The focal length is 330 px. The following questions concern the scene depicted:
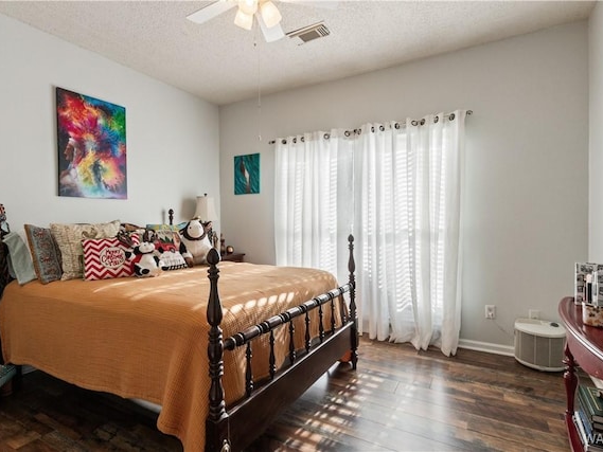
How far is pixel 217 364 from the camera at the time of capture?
1.37m

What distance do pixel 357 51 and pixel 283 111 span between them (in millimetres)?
1221

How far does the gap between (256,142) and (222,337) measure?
318 centimetres

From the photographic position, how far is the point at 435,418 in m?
1.99

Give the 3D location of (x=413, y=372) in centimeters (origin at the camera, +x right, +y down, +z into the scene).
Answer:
(87, 114, 262)

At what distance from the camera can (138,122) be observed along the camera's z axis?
344 centimetres

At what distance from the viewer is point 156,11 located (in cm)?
240

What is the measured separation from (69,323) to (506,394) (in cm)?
278

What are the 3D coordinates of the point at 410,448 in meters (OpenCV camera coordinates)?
(0.56, 1.15, 1.74)

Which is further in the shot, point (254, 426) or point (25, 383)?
point (25, 383)

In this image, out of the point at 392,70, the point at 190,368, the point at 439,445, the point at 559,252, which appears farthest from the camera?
the point at 392,70

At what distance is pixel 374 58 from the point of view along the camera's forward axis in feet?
10.5

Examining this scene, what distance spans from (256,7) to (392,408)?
8.35 feet

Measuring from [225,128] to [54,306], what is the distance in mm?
3088

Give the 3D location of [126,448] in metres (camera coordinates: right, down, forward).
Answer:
(-0.91, 1.15, 1.71)

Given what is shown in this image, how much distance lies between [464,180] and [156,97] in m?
3.27

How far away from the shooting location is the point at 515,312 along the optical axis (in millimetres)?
2923

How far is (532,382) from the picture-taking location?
2.43 metres

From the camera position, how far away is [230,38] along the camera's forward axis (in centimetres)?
279

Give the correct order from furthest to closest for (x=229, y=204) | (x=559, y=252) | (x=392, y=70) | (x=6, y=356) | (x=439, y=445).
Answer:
1. (x=229, y=204)
2. (x=392, y=70)
3. (x=559, y=252)
4. (x=6, y=356)
5. (x=439, y=445)

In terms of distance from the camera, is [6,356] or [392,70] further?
[392,70]

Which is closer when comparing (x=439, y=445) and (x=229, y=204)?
(x=439, y=445)

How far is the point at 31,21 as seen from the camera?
8.34 feet
